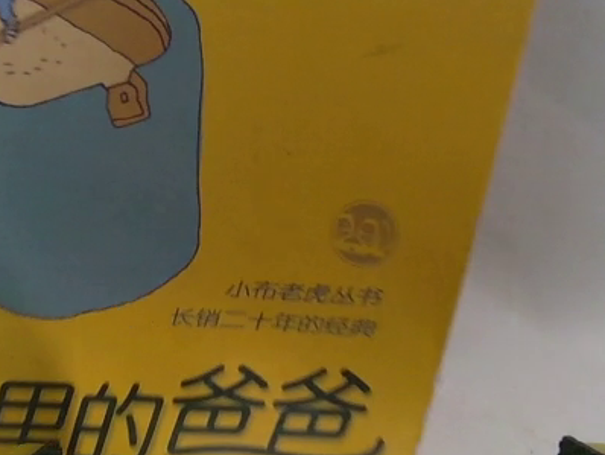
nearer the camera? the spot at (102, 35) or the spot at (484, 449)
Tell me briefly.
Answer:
The spot at (102, 35), it seems.
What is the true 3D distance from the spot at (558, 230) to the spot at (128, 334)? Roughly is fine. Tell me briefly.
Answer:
77 millimeters
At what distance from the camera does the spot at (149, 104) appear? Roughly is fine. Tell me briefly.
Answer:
About 85 millimeters from the camera.
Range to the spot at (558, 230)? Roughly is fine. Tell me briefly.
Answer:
Estimated at 109 millimeters.
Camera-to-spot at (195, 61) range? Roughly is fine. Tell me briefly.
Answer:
I'd say 84 millimeters.
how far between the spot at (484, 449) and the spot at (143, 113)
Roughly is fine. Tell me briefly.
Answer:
Approximately 91 millimeters.
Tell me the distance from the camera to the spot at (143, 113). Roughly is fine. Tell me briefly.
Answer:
85 millimeters, roughly.
